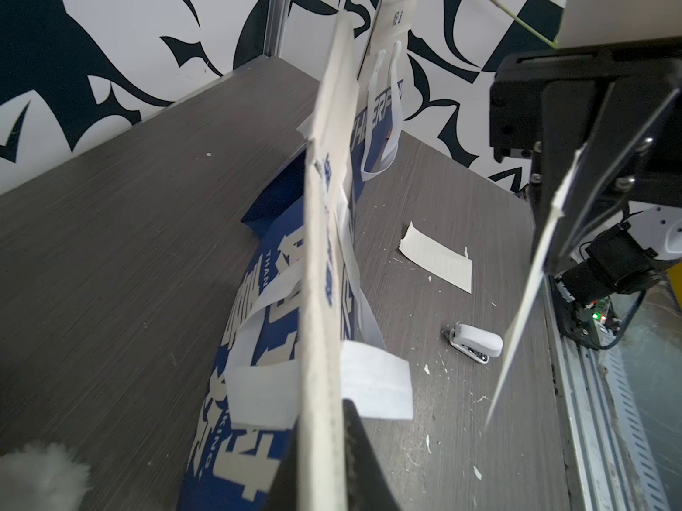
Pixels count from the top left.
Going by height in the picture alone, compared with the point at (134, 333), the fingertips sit lower.
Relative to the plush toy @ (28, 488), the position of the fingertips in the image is higher.
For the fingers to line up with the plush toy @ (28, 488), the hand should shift 184 mm to the left.
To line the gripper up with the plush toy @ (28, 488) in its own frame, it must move 118 mm down.
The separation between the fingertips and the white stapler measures 345 mm.
